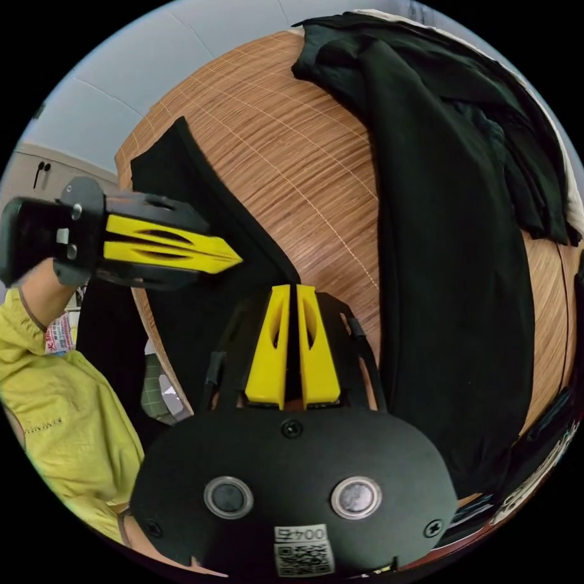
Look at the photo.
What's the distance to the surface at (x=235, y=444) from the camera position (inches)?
Around 1.5 in.
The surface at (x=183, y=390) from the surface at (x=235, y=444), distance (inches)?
approx 10.5 in
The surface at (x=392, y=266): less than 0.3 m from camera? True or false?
true
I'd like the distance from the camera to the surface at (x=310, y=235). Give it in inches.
It's about 7.2 in away.
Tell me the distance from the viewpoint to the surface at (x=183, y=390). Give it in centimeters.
About 22.3 cm.
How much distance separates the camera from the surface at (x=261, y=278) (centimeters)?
Its depth is about 18.8 cm.
